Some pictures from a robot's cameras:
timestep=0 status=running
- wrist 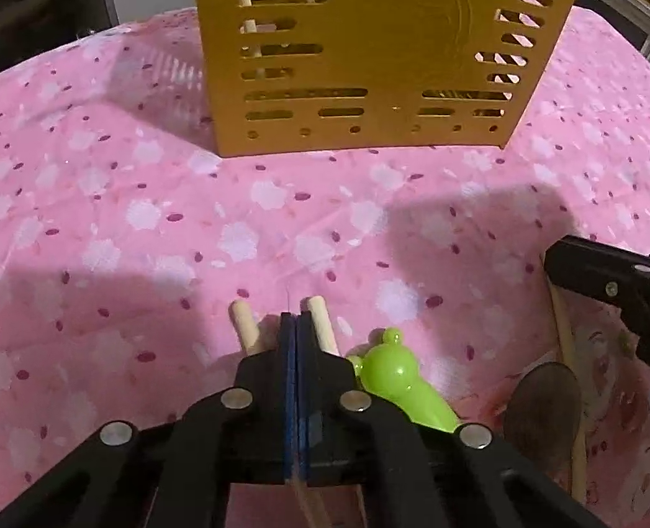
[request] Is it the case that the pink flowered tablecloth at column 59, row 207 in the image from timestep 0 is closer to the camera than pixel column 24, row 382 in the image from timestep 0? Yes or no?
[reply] No
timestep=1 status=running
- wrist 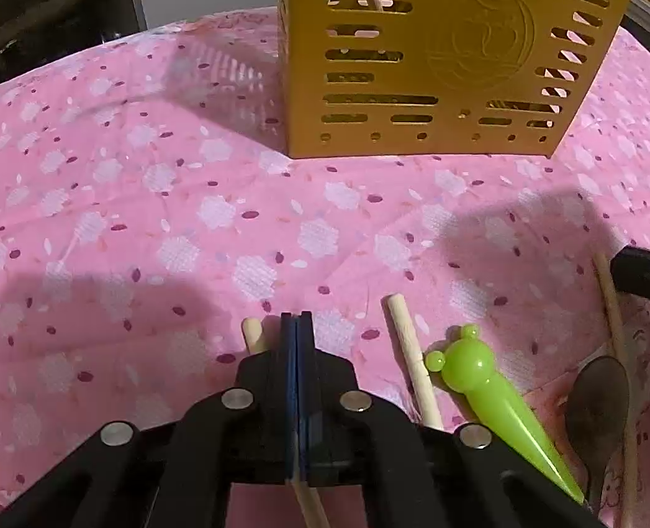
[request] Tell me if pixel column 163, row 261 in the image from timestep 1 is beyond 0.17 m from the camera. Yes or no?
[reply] No
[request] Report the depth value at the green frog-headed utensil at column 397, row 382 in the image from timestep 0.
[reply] ~0.111 m
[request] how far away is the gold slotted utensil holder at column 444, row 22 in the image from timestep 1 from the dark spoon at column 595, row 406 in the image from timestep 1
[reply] ~0.152 m
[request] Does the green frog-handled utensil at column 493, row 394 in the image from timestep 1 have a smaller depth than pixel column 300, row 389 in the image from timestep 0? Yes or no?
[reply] No
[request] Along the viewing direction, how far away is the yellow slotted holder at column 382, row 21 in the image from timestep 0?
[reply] ~0.113 m
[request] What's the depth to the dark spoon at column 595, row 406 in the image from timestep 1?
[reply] ~0.111 m
